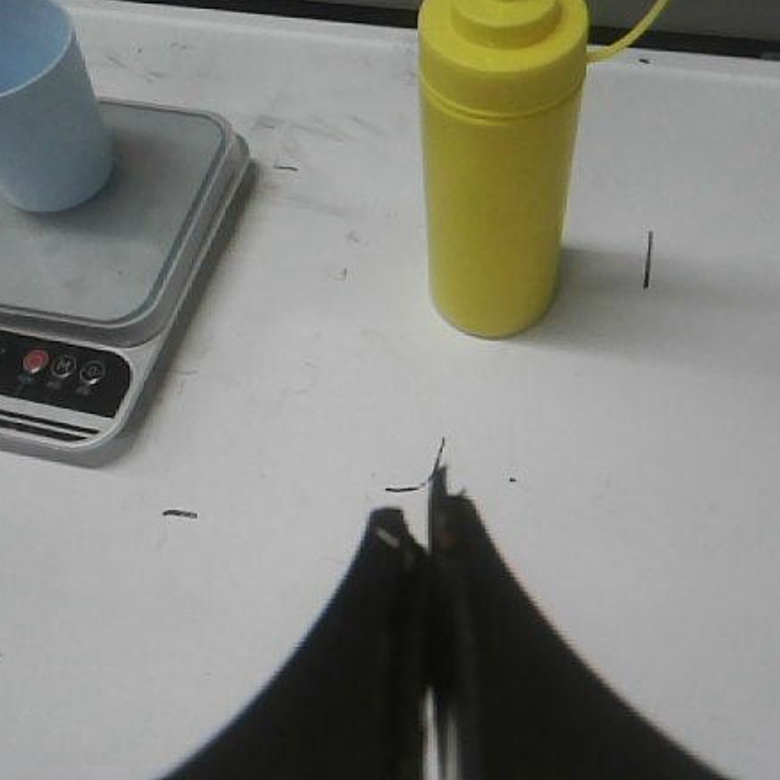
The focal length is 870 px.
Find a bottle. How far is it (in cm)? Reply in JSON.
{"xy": [503, 25], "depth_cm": 29.4}
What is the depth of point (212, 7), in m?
0.60
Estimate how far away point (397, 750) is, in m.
0.06
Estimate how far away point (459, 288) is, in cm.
40.8
